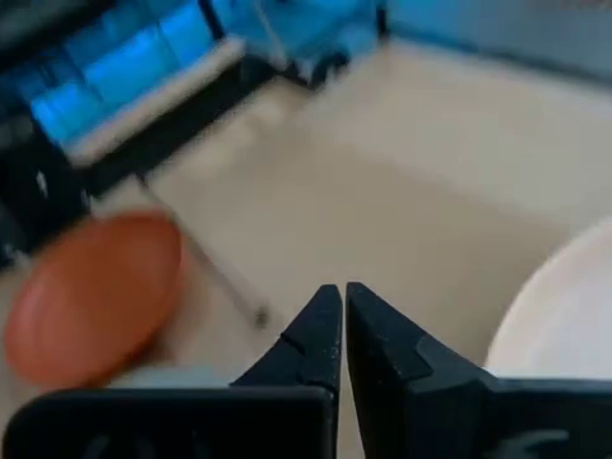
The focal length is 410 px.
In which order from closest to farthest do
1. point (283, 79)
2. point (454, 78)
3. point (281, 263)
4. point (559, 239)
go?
1. point (559, 239)
2. point (281, 263)
3. point (454, 78)
4. point (283, 79)

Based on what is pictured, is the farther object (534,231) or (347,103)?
(347,103)

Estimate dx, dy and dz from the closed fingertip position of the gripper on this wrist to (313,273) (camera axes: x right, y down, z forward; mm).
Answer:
(-3, 21, 268)

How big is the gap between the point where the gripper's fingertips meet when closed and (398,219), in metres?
0.29

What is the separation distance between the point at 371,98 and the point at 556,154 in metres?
0.22

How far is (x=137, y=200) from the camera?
527 mm

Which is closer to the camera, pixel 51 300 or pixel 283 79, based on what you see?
pixel 51 300

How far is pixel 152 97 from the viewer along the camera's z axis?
68.5 cm

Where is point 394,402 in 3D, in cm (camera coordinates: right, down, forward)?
(1.4, 2.7, 6.4)

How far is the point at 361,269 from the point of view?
1.199 ft

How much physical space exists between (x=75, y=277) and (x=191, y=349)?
7.00 inches

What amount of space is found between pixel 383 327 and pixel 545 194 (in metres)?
0.34

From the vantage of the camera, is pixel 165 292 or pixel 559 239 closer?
pixel 559 239

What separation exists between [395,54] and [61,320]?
1.716ft

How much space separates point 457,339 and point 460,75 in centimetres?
33.8

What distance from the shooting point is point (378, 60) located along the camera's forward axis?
570 millimetres

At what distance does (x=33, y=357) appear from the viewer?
0.38 metres

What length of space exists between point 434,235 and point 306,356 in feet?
1.05

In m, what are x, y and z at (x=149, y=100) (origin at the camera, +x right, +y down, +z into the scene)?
(-0.259, -0.214, 0.681)

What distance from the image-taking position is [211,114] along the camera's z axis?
600 millimetres

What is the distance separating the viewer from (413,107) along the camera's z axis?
485 mm

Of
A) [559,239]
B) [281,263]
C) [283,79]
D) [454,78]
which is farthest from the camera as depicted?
[283,79]

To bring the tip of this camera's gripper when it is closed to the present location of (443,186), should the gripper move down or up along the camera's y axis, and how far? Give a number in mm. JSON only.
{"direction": "up", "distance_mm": 60}

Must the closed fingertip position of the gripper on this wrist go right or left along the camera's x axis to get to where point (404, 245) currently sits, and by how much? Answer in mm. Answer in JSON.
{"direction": "right", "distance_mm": 78}

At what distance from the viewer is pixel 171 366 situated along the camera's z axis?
0.36 m

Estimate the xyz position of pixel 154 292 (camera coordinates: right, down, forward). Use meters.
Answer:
(-0.150, 0.063, 0.408)

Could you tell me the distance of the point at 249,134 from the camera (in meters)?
0.55
